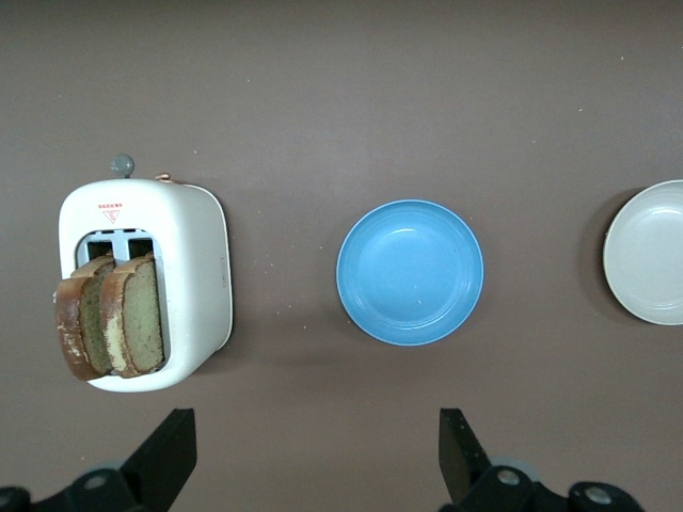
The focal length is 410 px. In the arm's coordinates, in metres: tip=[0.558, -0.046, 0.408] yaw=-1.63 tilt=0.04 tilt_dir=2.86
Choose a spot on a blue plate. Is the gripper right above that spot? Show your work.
Blue plate: at (409, 264)
Spot straight below the gripper: (340, 270)
Offset right in the picture ≈ 0.095 m
Offset up in the picture ≈ 0.006 m
Picture right, in the arm's axes = (cos(yaw), sin(yaw)) = (cos(-1.63), sin(-1.63)) = (-0.059, -0.998)
Picture up, in the arm's axes = (-sin(yaw), cos(yaw)) = (0.998, -0.059)
Move = offset right × picture right + offset up × picture up = 0.095 × (-0.059, -0.998) + 0.006 × (0.998, -0.059) = (0.000, -0.095) m
Goal = tip + move = (0.558, -0.046) + (0.000, -0.095) = (0.558, -0.141) m
Distance to move = √(0.000² + (-0.095)²) = 0.095 m
Lined up (within 0.02 m)? 0.095 ≥ 0.02, so no
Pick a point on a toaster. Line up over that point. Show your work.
Toaster: at (126, 218)
Spot straight below the gripper: (340, 270)
Offset right in the picture ≈ -0.210 m
Offset up in the picture ≈ 0.077 m
Picture right, in the arm's axes = (cos(yaw), sin(yaw)) = (cos(-1.63), sin(-1.63)) = (-0.059, -0.998)
Picture up, in the arm's axes = (-sin(yaw), cos(yaw)) = (0.998, -0.059)
Move = offset right × picture right + offset up × picture up = -0.210 × (-0.059, -0.998) + 0.077 × (0.998, -0.059) = (0.089, 0.205) m
Goal = tip + move = (0.558, -0.046) + (0.089, 0.205) = (0.647, 0.159) m
Distance to move = √(0.089² + 0.205²) = 0.223 m
Lined up before moving (within 0.02 m)? 0.223 ≥ 0.02, so no
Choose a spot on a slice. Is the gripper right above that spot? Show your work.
Slice: at (79, 330)
Spot straight below the gripper: (340, 270)
Offset right in the picture ≈ -0.221 m
Offset up in the picture ≈ -0.018 m
Picture right, in the arm's axes = (cos(yaw), sin(yaw)) = (cos(-1.63), sin(-1.63)) = (-0.059, -0.998)
Picture up, in the arm's axes = (-sin(yaw), cos(yaw)) = (0.998, -0.059)
Move = offset right × picture right + offset up × picture up = -0.221 × (-0.059, -0.998) + (-0.018) × (0.998, -0.059) = (-0.005, 0.222) m
Goal = tip + move = (0.558, -0.046) + (-0.005, 0.222) = (0.553, 0.176) m
Distance to move = √((-0.005)² + 0.222²) = 0.222 m
Lined up (within 0.02 m)? 0.222 ≥ 0.02, so no
